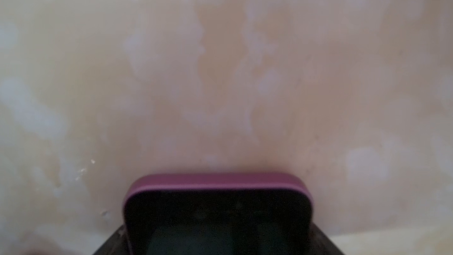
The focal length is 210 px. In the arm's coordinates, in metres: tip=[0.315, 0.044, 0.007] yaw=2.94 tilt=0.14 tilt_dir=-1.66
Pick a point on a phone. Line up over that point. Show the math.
Phone: at (218, 230)
Going straight down, the gripper lands at: (212, 235)
Offset right in the image ~ 0.002 m
Offset up in the image ~ 0.013 m
Image right, in the arm's axes = (cos(yaw), sin(yaw)) = (cos(2.94), sin(2.94)) = (-0.980, 0.200)
Image up, in the arm's axes = (-sin(yaw), cos(yaw)) = (-0.200, -0.980)
Move = offset right * image right + offset up * image up = 0.002 * (-0.980, 0.200) + 0.013 * (-0.200, -0.980) = (-0.005, -0.012) m
Goal = tip + move = (0.315, 0.044) + (-0.005, -0.012) = (0.310, 0.032) m
Distance to move = sqrt((-0.005)**2 + (-0.012)**2) = 0.013 m
Lined up before the move (within 0.02 m)? 0.013 < 0.02, so yes
